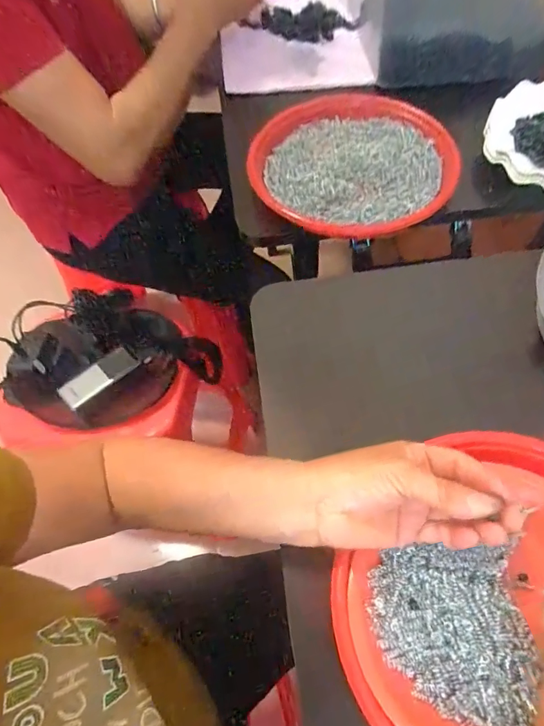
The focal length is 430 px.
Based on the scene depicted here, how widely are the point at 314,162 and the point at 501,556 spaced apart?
0.48 meters

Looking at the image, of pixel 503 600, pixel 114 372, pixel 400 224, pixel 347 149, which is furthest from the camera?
pixel 114 372

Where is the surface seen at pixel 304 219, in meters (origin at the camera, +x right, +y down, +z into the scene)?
(0.042, -0.154, 0.506)

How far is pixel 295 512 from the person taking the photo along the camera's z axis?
0.839 feet

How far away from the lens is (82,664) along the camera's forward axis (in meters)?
0.24

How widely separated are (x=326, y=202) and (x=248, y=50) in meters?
0.42

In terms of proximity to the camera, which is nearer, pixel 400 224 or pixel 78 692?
pixel 78 692

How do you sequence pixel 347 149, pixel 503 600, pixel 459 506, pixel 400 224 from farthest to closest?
pixel 347 149 > pixel 400 224 > pixel 503 600 > pixel 459 506

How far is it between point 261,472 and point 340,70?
25.90 inches

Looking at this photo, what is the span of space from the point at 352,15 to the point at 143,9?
35.4 centimetres

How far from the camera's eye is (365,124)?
602 mm

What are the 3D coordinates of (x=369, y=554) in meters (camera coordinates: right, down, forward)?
(0.072, 0.138, 0.281)

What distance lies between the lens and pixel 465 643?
24.8cm

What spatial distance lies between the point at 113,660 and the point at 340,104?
0.67 m

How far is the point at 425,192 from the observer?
51.1 centimetres

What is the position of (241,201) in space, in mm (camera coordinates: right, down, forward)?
(-28, -176, 522)

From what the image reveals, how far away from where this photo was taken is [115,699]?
0.799 ft

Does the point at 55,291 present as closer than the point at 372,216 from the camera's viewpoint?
No

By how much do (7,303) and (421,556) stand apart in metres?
0.74

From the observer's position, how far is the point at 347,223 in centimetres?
49.7

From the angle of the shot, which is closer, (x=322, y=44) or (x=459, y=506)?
(x=459, y=506)

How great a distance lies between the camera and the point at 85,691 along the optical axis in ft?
0.77

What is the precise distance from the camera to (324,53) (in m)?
0.72
